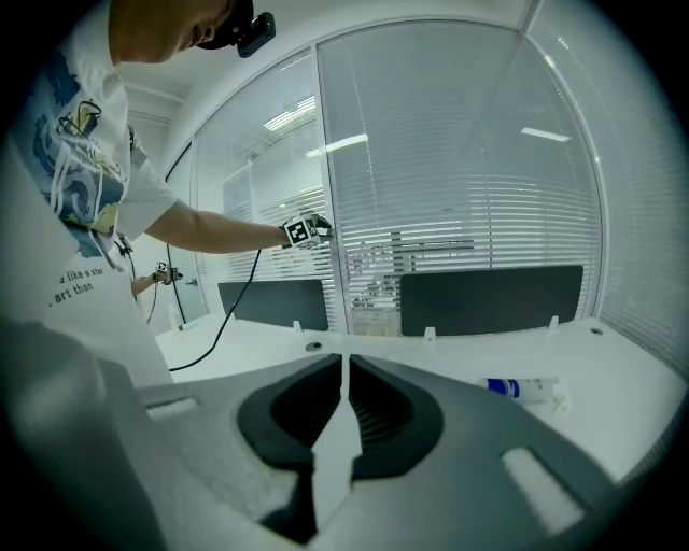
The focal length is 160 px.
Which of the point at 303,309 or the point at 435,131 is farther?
the point at 303,309

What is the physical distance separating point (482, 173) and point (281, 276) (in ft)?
3.02

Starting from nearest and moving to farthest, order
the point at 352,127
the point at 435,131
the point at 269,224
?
the point at 435,131 < the point at 352,127 < the point at 269,224

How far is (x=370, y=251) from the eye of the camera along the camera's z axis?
0.59 metres

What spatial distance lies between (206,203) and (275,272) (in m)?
0.82

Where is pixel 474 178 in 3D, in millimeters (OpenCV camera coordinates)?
(441, -326, 422)

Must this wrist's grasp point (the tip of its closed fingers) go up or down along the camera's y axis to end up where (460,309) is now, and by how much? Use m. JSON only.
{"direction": "down", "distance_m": 0.070}

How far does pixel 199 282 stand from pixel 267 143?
3.764 ft

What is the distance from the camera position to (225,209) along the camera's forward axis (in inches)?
32.48

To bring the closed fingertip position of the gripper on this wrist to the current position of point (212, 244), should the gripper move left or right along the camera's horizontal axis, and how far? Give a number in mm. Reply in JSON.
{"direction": "left", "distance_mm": 299}

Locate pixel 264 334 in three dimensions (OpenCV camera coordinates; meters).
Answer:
(-0.390, 0.294, 0.709)

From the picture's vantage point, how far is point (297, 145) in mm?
615

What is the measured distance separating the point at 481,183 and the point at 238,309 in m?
1.31

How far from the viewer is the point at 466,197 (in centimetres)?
44.7

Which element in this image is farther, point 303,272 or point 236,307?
point 236,307

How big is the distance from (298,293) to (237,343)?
0.38 meters

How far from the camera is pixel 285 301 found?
0.72m

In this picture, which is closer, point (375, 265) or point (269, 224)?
point (375, 265)

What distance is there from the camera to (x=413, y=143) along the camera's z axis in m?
0.47

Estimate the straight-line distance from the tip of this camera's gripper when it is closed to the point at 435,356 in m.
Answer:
0.49

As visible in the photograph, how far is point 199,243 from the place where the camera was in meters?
0.29

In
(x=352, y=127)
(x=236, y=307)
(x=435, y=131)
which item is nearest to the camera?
(x=435, y=131)

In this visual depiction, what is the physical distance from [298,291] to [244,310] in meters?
0.43

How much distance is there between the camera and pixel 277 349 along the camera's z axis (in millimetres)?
588

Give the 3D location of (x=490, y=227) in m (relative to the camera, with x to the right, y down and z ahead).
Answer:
(0.494, -0.155, 0.435)

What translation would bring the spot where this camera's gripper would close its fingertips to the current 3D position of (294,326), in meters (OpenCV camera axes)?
(-0.232, 0.199, 0.617)

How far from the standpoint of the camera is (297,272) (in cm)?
70.8
